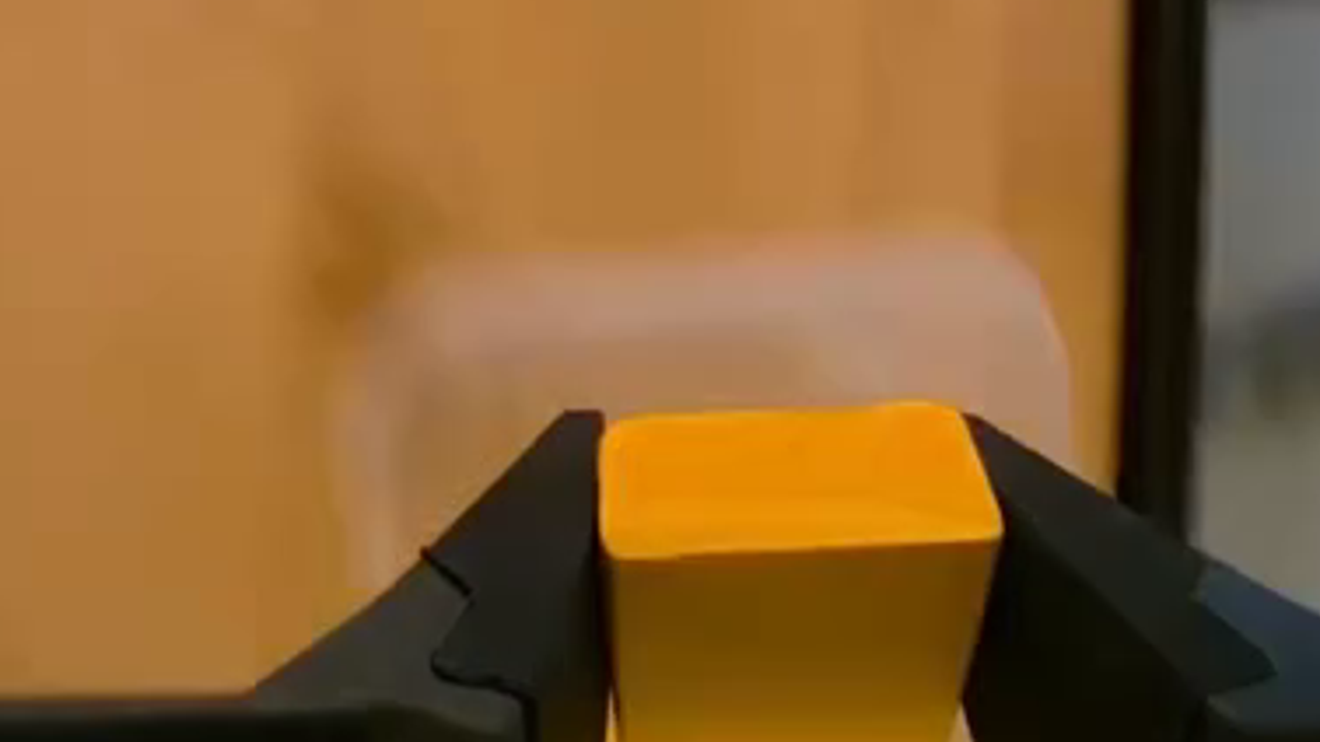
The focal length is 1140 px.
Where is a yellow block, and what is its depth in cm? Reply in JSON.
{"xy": [789, 582], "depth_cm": 8.4}
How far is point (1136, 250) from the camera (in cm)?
35.5
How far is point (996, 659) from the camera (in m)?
0.084
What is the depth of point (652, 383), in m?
0.292
